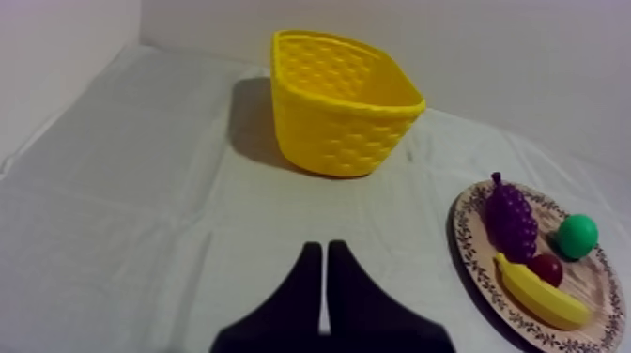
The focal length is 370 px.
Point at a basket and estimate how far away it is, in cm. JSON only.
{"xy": [341, 104], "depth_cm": 37.5}
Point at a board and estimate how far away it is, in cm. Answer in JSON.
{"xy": [469, 246], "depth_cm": 40.6}
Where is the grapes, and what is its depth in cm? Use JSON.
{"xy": [512, 217], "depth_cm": 41.5}
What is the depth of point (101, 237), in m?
0.305
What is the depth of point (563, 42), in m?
0.596
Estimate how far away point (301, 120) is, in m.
0.396
